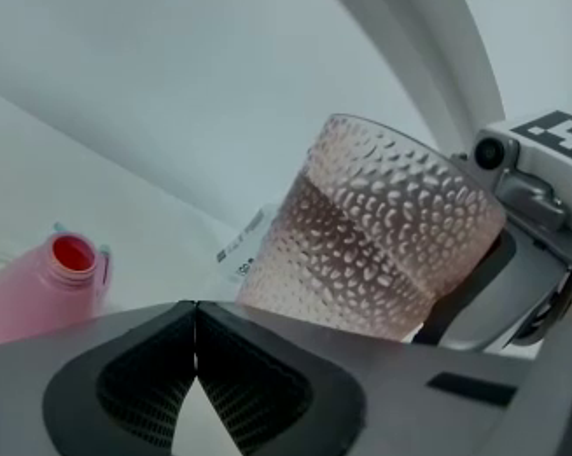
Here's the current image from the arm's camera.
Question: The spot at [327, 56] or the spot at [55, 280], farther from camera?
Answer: Probably the spot at [327, 56].

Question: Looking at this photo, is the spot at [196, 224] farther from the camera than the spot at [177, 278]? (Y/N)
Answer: Y

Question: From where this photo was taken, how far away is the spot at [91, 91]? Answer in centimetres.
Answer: I'd estimate 35.9 centimeters.

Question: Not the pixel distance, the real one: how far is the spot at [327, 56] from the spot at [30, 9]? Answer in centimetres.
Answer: Straight line: 62.4 centimeters.

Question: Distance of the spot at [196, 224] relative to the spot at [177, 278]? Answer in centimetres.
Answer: roughly 18.4 centimeters

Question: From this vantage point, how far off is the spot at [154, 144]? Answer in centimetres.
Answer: That's 47.6 centimeters.

